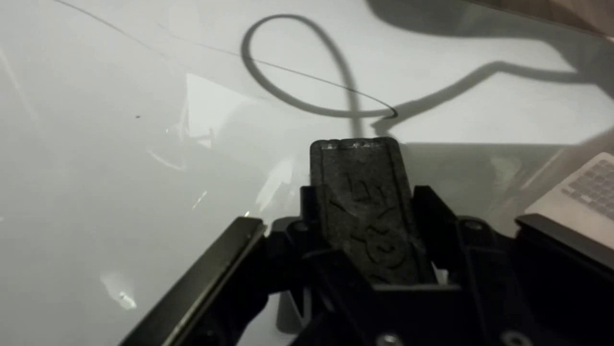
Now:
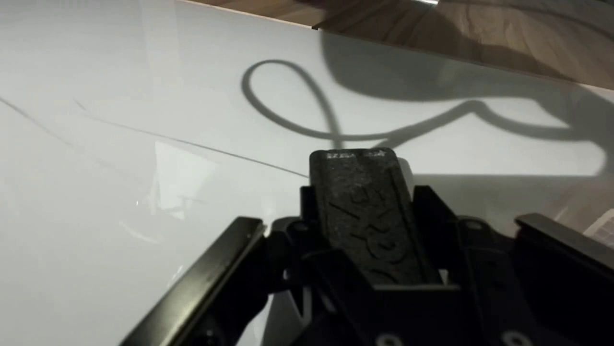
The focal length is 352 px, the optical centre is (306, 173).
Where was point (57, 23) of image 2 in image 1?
out of view
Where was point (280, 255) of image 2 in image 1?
on the gripper
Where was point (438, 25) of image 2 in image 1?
out of view
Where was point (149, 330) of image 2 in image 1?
on the gripper
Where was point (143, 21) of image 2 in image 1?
out of view
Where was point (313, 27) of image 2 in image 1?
out of view
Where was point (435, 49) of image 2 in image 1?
out of view
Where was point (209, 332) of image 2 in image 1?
on the gripper
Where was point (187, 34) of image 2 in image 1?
out of view
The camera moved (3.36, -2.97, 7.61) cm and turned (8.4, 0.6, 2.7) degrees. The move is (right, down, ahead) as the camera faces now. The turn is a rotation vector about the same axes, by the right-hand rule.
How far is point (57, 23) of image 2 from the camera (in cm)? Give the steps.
In image 1: out of view, so can't triangulate
Depth by eye ~ 42.7 cm
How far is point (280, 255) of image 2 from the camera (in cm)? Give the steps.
In image 1: it moves with the camera, so can't triangulate
Depth by eye ~ 11.7 cm
